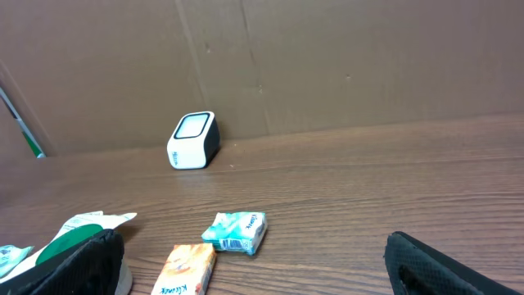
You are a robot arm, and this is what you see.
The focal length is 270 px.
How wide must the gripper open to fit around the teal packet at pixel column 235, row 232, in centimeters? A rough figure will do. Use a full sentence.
The teal packet at pixel column 235, row 232 measures 5 centimeters across.
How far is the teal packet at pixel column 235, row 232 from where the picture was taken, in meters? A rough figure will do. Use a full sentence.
Seen from the camera, the teal packet at pixel column 235, row 232 lies at a depth of 0.32 meters.
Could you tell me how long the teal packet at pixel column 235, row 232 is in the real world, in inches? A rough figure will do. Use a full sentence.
At full length, the teal packet at pixel column 235, row 232 measures close to 3 inches.
